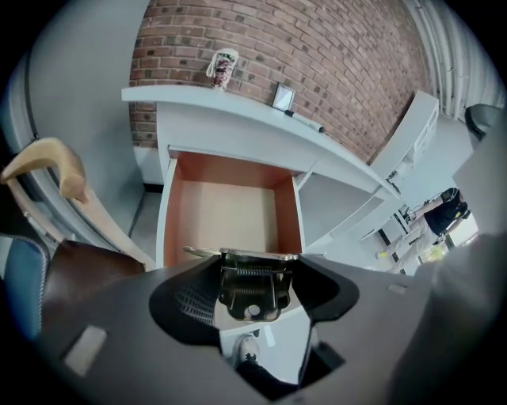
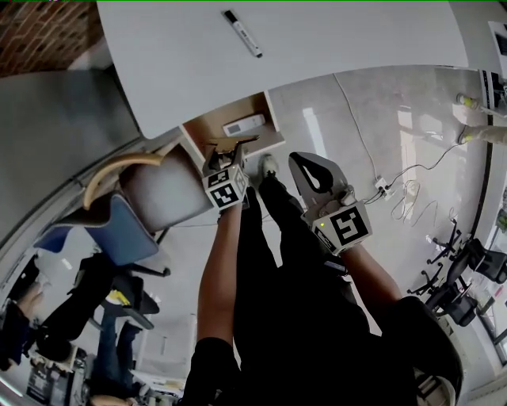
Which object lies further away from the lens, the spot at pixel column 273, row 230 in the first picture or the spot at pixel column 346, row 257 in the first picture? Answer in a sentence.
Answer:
It's the spot at pixel column 346, row 257 in the first picture.
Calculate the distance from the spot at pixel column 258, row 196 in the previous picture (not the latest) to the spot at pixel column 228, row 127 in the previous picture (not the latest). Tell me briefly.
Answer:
23.0 centimeters or so.
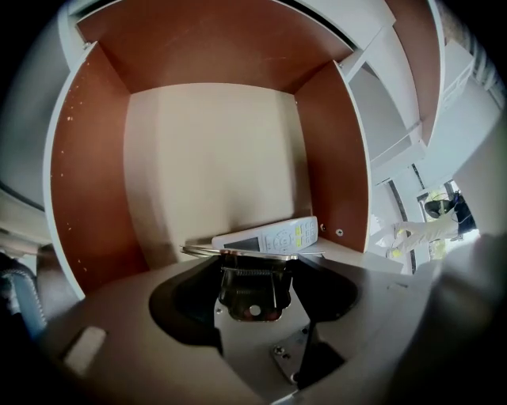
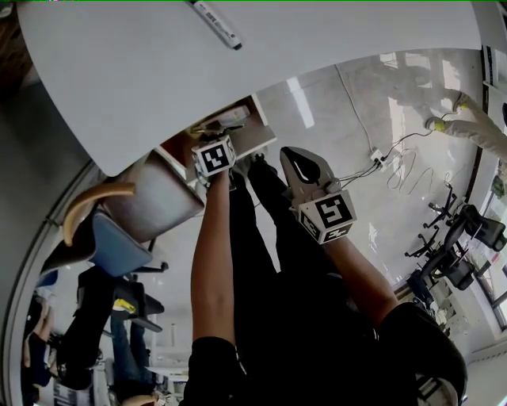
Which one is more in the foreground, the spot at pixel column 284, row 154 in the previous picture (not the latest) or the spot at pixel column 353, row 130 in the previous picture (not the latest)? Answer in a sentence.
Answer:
The nearer one is the spot at pixel column 353, row 130 in the previous picture (not the latest).
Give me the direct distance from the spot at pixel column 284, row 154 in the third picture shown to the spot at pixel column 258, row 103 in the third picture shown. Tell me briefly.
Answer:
approx 8.9 centimeters
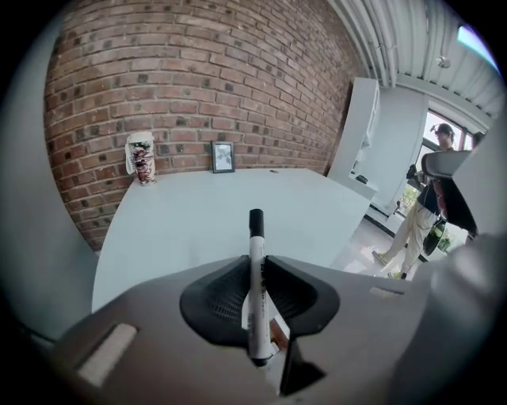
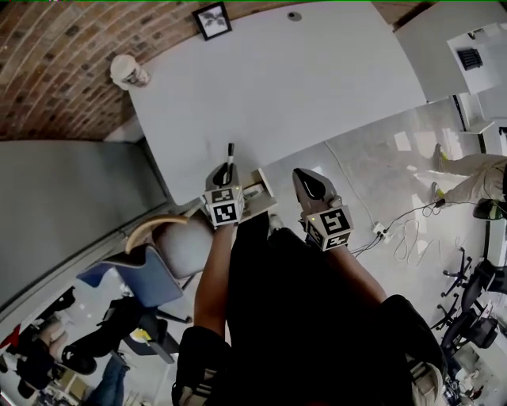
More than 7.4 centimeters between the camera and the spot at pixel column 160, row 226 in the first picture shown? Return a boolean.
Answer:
True
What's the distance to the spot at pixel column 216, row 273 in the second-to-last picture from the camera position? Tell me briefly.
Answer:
Looks like 7.4 centimeters.
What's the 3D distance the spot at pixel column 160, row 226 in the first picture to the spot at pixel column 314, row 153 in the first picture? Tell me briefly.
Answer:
That's roughly 31.6 centimeters.
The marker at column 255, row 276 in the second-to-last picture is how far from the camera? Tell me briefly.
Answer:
I'd estimate 10.2 centimeters.
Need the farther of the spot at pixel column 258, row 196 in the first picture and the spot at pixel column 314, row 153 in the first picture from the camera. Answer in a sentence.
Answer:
That's the spot at pixel column 258, row 196 in the first picture.
